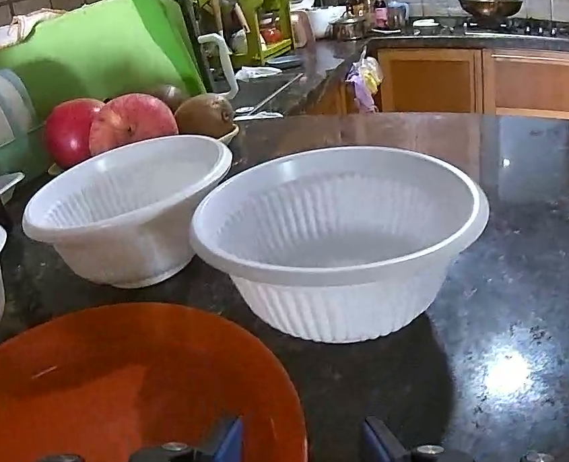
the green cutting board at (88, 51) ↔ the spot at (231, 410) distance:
0.6m.
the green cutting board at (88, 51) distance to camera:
0.6m.
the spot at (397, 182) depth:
0.3m.
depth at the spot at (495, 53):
2.2m.
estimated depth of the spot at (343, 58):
1.9m.
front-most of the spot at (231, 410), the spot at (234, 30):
The spot at (231, 410).
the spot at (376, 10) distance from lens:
2.5m.
